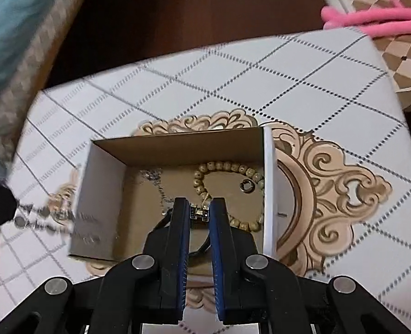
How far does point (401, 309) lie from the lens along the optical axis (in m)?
0.188

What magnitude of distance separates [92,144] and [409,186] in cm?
31.8

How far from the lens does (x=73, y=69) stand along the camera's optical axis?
118.7cm

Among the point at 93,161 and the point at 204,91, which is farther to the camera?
the point at 204,91

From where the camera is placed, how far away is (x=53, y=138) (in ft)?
1.312

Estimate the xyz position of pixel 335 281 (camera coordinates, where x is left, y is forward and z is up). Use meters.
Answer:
(-0.038, 0.073, -0.035)

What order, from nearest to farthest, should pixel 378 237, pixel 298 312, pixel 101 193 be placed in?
1. pixel 298 312
2. pixel 378 237
3. pixel 101 193

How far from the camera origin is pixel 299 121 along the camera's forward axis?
0.286 m

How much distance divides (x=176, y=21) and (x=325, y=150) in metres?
1.049

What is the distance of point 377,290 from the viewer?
20.4cm

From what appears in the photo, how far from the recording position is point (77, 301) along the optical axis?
0.069m

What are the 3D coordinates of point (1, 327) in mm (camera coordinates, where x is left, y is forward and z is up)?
(51, 50, -43)

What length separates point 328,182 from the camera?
0.255 metres

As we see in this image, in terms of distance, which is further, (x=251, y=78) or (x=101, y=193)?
(x=251, y=78)

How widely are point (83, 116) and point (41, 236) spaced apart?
189mm

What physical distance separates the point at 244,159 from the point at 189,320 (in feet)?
0.554

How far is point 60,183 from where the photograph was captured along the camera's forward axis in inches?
14.20
